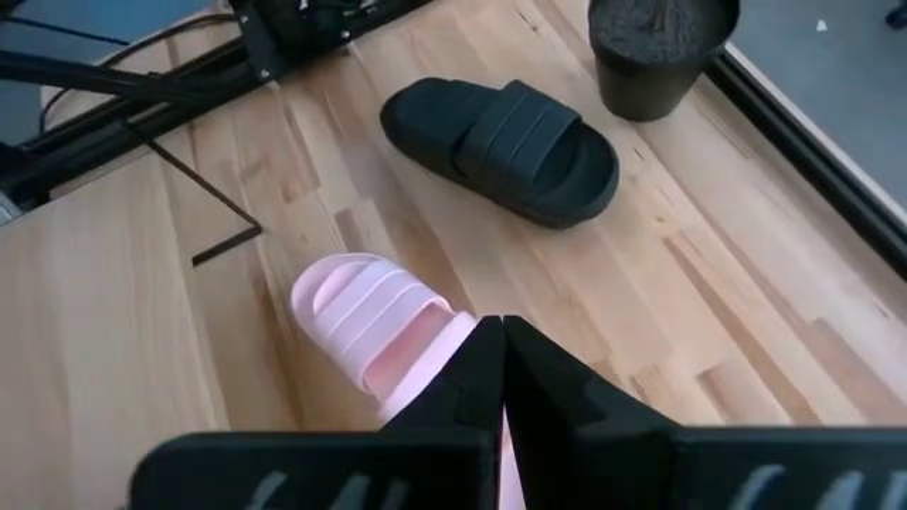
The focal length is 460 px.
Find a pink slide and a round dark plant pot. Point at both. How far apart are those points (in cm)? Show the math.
Pink slide: at (386, 326), depth ≈ 36.8 cm
Round dark plant pot: at (649, 63), depth ≈ 38.4 cm
Gap across the image ≈ 30.7 cm
Depth gap = 38.4 − 36.8 = 1.6 cm
Distance = √(gap across the image² + depth gap²) = √(30.7² + 1.6²) = 30.7 cm
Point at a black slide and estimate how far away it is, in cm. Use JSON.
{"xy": [502, 140], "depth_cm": 38.5}
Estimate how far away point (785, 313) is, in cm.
38.1
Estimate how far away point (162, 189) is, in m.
0.349
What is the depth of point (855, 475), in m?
0.036
